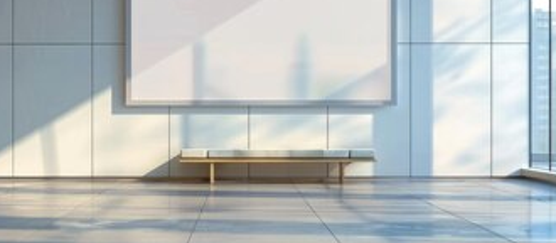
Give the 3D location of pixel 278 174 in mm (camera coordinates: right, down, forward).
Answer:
(13, 854, 14466)

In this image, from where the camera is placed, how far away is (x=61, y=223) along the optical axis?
333 inches

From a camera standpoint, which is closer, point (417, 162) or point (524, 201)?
point (524, 201)

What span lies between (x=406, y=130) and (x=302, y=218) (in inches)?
233

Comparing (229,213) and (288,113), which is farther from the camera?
(288,113)

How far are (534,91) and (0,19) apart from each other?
8704mm

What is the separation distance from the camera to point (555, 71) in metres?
14.1

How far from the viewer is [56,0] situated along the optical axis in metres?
14.3

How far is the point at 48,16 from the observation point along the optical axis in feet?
46.9

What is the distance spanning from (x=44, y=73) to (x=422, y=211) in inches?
287

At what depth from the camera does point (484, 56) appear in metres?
14.6

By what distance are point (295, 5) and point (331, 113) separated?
1.82 metres

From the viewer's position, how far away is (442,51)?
14506mm

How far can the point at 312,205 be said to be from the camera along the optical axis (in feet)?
34.2

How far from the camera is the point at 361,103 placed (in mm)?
14394

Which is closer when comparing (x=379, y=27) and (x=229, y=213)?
(x=229, y=213)

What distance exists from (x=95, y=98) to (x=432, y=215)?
6.91m

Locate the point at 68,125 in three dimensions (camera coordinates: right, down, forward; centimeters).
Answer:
(-337, 7, 1437)

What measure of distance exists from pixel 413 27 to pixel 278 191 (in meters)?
3.92

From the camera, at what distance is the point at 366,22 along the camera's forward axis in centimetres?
1437

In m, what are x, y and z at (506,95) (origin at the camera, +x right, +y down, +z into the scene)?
(3.71, -0.43, 14.63)
